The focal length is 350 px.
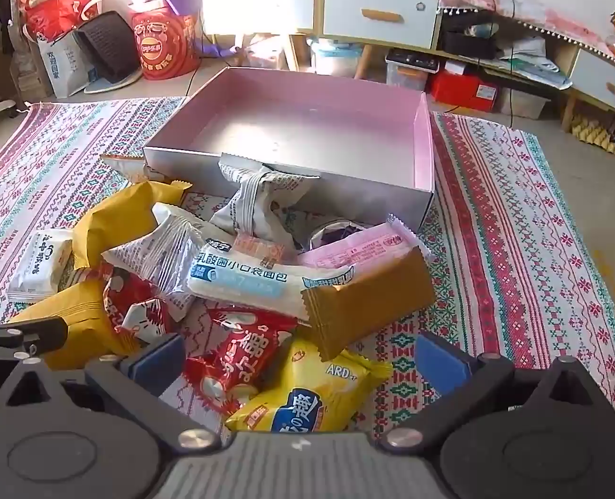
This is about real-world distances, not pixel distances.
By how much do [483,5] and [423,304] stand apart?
1.129 meters

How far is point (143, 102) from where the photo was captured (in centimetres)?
43.8

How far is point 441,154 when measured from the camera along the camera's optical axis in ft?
1.220

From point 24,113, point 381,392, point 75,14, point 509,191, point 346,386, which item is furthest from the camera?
point 24,113

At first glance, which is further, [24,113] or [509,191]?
[24,113]

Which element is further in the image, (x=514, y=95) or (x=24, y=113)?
(x=24, y=113)

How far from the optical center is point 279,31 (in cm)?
104.7

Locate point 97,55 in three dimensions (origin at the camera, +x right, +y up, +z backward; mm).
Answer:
(-848, 794, -1086)

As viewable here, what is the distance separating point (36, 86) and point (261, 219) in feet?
5.907

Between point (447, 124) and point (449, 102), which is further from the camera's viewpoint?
point (449, 102)

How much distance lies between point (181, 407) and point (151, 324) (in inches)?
2.14

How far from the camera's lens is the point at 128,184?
1.085ft

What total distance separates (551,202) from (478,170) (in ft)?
0.318

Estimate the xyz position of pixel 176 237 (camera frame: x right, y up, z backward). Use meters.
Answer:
(-0.086, 0.008, -0.220)

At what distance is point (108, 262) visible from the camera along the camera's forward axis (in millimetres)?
223

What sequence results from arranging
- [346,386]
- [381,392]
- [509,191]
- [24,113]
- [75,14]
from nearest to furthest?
[346,386]
[381,392]
[509,191]
[75,14]
[24,113]

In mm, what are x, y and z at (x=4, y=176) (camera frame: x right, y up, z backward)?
(-411, 101, -340)

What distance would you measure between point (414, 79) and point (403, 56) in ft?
0.335

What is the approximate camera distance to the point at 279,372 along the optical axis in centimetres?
19.1

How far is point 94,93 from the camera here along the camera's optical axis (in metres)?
1.198

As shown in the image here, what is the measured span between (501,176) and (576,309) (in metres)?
0.177

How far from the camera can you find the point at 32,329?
0.457ft

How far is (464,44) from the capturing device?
94.3cm
